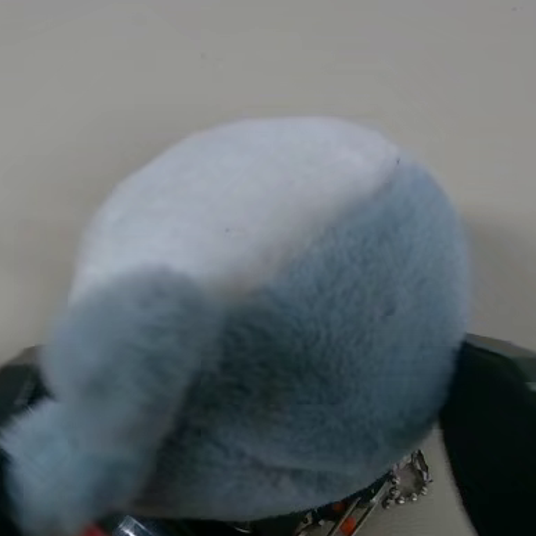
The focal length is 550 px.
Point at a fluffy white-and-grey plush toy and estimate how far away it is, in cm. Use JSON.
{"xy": [251, 349], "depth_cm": 7.0}
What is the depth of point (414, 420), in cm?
8.2
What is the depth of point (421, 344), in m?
0.079
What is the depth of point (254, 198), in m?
0.071
